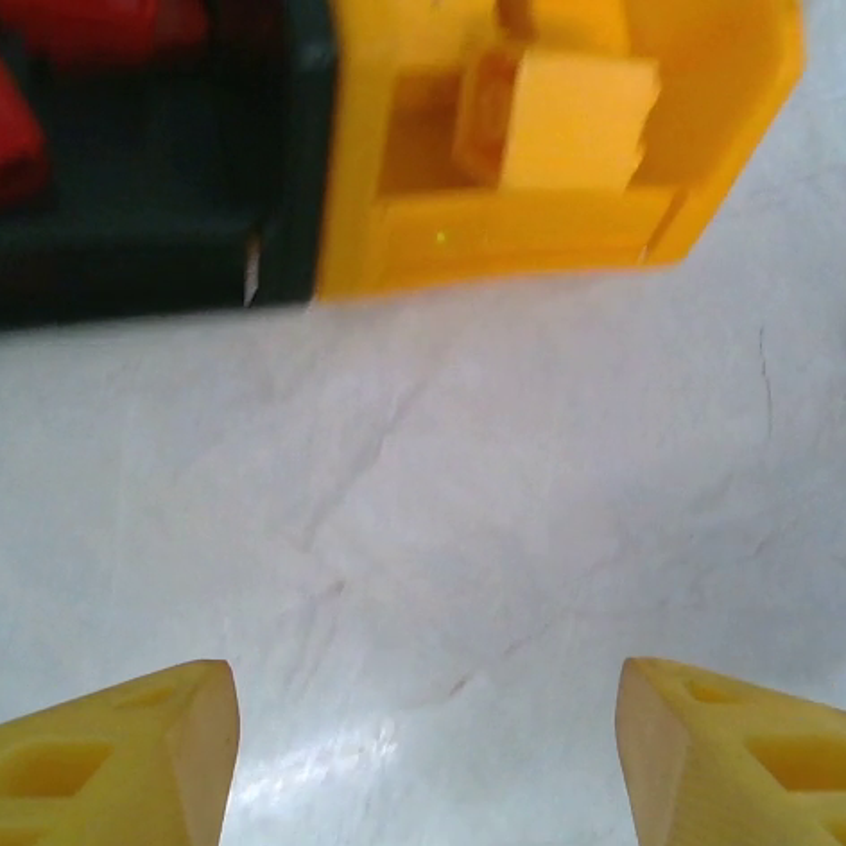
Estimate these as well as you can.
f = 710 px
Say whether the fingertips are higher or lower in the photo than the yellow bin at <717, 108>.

Lower.

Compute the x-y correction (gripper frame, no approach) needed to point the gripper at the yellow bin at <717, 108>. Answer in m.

Right: 0.080 metres and up: 0.068 metres.

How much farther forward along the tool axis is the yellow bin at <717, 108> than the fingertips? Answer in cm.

14.1 centimetres.

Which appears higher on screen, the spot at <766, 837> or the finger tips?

The finger tips.

